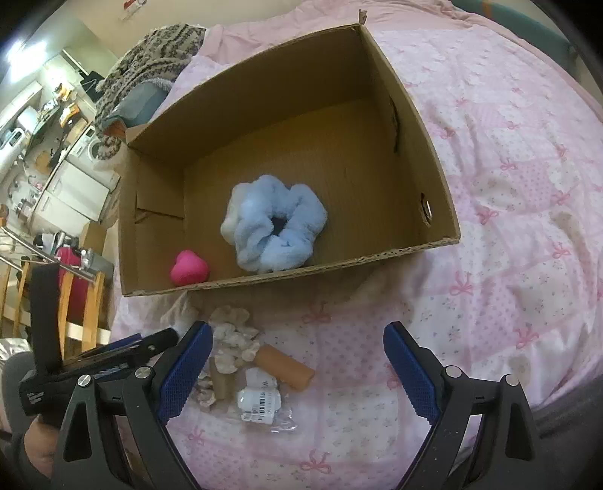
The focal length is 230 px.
depth check: the pink heart located at (188, 268) beyond the beige scrunchie located at (231, 339)? Yes or no? Answer: yes
In three-dimensional space, how far apart are the box located at (414, 124) and the pink heart located at (188, 268)? Use inches. Number only. Answer: 10
Need to know if the box located at (414, 124) is further from the camera than the small packet located at (260, 401). Yes or no? Answer: no
What distance separates pixel (329, 144) from the camera? Use inches. Number only. Answer: 9
What distance is the tan roll located at (285, 363) from the camera at? Use inches. Number only. Answer: 7
What's the distance from my viewpoint to pixel (345, 363)? Use inches. Number only. Answer: 7
Find the distance between pixel (479, 138) and the camera. Use inches. Number only. Answer: 8
